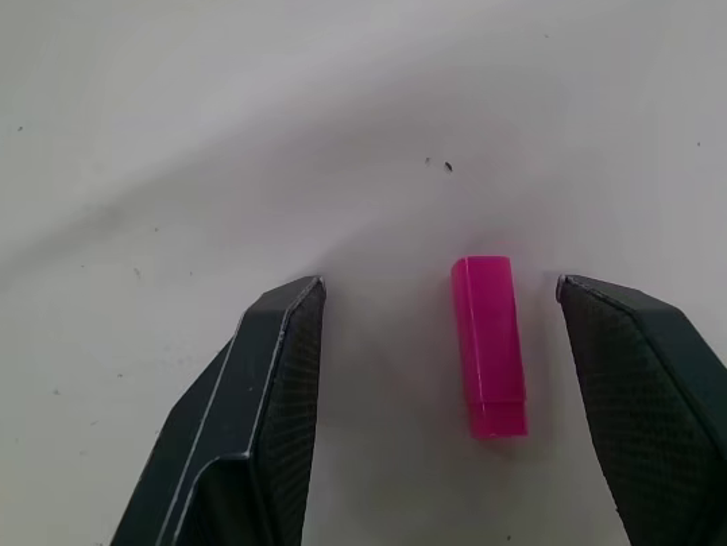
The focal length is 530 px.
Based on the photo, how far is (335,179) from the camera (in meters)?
0.117

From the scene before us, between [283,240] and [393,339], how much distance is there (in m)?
0.031

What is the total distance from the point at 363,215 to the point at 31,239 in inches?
2.72

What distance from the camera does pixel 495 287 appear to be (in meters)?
0.103

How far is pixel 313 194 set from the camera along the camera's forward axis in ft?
0.380

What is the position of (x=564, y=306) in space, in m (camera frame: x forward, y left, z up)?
(0.102, -0.039, -0.006)

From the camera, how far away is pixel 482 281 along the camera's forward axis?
103 mm

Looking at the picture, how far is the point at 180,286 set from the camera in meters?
0.108

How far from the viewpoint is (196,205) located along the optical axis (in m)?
0.113

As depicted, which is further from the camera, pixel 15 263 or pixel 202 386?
pixel 15 263

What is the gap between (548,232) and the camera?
0.117 m

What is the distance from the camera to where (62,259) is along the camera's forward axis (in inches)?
4.26

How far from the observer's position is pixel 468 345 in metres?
0.101

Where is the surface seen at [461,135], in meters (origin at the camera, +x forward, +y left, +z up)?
(0.124, -0.023, 0.032)

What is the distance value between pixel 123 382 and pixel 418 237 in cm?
6.6

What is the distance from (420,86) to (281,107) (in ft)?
0.111

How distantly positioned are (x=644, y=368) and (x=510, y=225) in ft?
0.173

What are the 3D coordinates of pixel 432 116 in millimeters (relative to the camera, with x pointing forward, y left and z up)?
(125, -16, 37)

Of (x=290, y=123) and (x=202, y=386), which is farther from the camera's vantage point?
(x=290, y=123)
